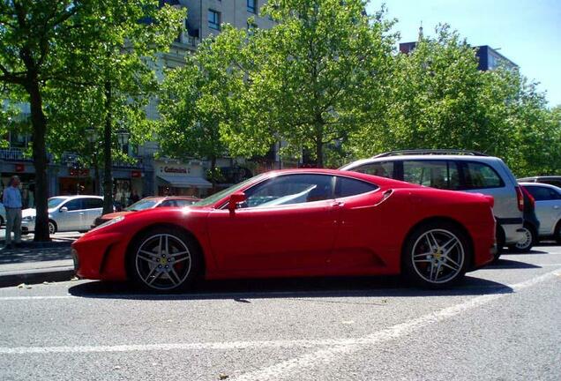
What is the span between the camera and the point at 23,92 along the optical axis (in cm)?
1683

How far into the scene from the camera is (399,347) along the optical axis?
12.4 ft

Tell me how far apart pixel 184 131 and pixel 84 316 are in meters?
30.3

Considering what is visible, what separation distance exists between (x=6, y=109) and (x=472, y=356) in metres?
19.4

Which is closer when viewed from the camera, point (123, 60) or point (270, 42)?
point (123, 60)

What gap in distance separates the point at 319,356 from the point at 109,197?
629 inches

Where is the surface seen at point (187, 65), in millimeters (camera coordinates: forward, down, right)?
(34938, -8232, -6138)

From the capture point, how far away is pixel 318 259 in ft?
18.7

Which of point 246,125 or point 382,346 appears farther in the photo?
point 246,125

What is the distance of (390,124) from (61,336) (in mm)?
23722

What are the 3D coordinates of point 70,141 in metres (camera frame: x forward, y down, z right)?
(24.89, -2.30, -9.89)

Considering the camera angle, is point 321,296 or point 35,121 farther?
point 35,121

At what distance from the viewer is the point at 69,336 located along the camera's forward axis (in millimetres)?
4145

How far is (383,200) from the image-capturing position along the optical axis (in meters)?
5.86

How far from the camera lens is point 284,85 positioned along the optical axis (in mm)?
23078

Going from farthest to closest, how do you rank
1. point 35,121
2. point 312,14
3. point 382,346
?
point 312,14 → point 35,121 → point 382,346

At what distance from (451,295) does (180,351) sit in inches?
123

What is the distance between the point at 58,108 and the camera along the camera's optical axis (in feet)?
56.0

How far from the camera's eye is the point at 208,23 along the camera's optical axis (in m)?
42.0

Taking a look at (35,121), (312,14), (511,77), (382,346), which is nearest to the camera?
(382,346)

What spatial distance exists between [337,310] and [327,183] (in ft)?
5.28

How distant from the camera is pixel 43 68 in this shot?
1495 cm

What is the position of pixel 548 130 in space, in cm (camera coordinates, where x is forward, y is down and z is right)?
(4375, -499, 2211)
